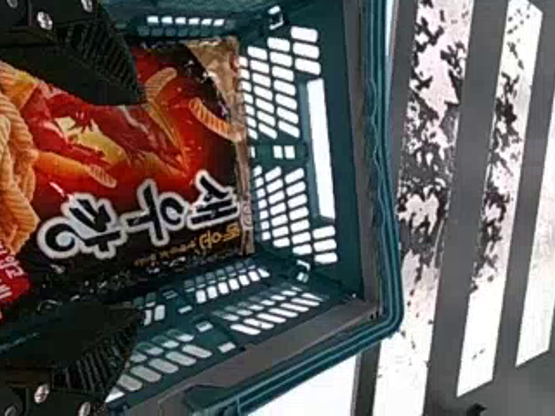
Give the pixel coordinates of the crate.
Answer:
(373, 181)

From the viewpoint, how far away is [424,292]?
5.952 ft

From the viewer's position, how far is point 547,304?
2714 mm

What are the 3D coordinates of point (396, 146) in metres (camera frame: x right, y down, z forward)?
(0.497, -0.258, 1.561)

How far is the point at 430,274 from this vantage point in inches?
71.95

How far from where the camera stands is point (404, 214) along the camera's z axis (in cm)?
165.5

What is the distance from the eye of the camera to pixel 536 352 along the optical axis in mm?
2728

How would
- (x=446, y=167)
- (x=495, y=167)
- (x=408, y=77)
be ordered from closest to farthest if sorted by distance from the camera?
(x=408, y=77), (x=446, y=167), (x=495, y=167)

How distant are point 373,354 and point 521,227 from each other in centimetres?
138.9

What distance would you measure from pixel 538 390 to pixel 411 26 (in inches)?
114.41

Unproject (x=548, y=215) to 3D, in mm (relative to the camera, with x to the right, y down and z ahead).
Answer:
(1876, 54, 2548)

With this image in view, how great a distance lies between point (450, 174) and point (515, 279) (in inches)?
42.73

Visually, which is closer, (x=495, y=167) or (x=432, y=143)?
(x=432, y=143)

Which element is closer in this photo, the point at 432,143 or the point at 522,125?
the point at 432,143

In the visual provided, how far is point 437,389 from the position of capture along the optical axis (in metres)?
2.000

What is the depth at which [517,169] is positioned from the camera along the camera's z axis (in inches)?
86.87

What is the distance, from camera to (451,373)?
2.058 m

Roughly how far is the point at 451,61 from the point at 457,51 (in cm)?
6.4
